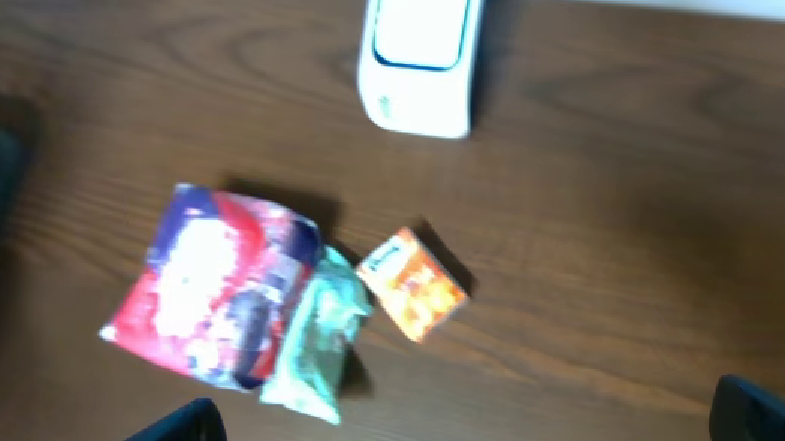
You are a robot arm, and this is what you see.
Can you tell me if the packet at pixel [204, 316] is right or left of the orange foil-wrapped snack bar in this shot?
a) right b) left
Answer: b
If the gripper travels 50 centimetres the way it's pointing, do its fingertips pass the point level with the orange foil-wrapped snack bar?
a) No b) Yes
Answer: b
